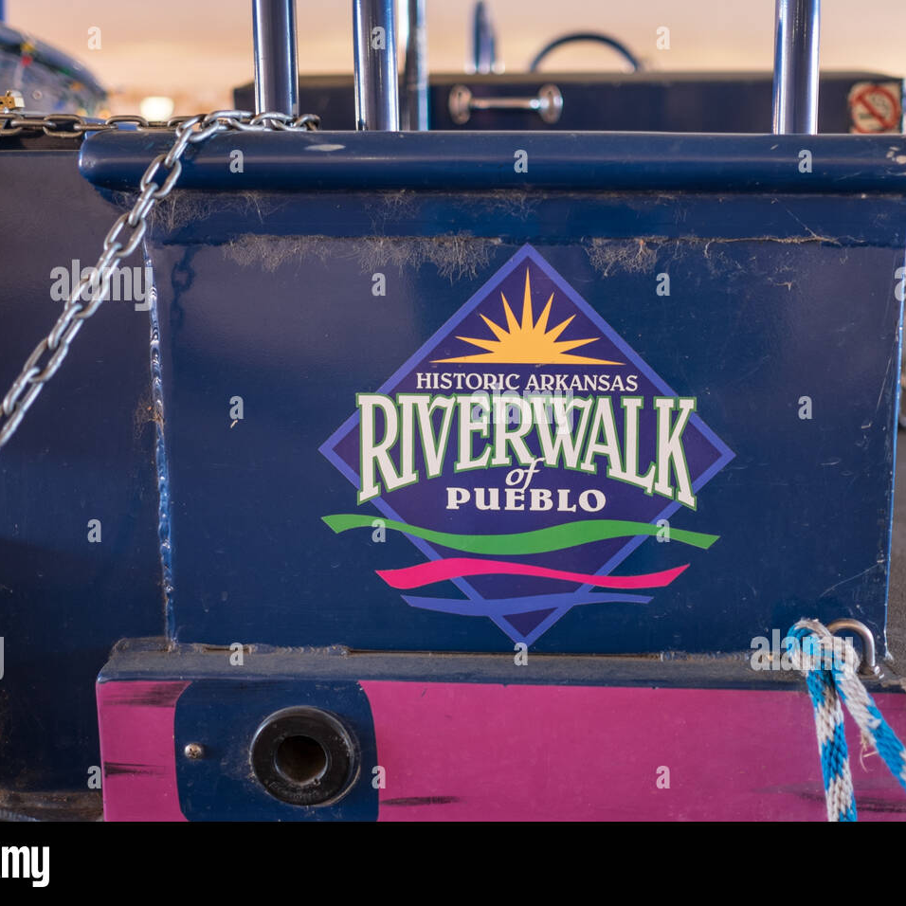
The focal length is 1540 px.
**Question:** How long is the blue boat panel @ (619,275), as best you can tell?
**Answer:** Maybe 19.3 inches.

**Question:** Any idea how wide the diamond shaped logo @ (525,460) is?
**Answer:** Somewhere near 10.2 inches.

